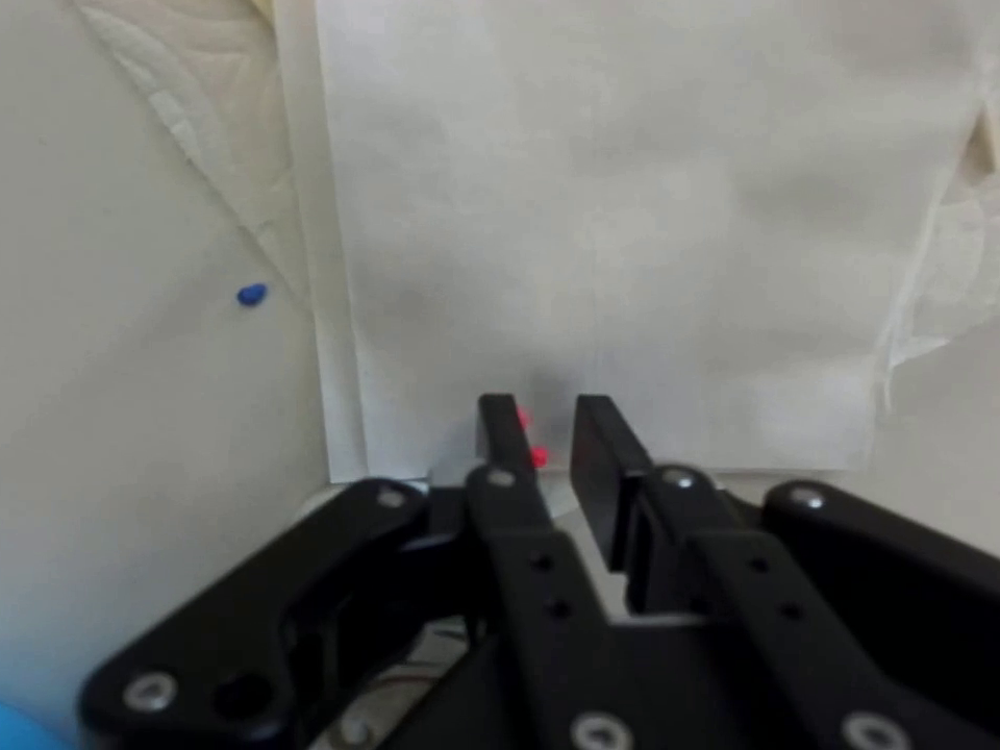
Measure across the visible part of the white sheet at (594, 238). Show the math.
True size ≈ 12.6 cm
Edges: (343, 238), (919, 238)
Size in pixels = 919 - 343 = 576 px
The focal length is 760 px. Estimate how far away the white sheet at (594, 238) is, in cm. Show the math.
Distance = focal length * true size / size in pixels = 760 * 12.6 / 576 = 16.6 cm
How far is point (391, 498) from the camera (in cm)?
11.9
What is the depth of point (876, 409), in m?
0.190
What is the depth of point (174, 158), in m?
0.156
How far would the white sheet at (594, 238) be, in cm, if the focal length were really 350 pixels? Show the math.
Distance = focal length * true size / size in pixels = 350 * 12.6 / 576 = 7.7 cm
